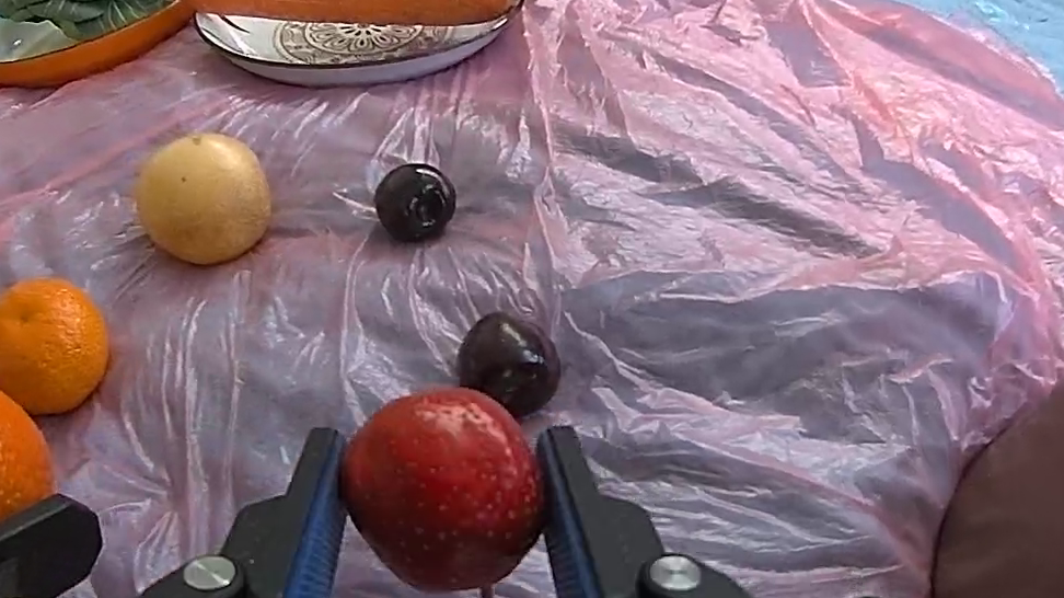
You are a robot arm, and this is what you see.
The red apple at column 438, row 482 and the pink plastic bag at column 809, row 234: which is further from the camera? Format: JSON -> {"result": "pink plastic bag"}
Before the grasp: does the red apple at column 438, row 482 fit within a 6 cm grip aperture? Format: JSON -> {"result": true}
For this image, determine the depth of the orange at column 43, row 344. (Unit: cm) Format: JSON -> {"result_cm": 18.0}
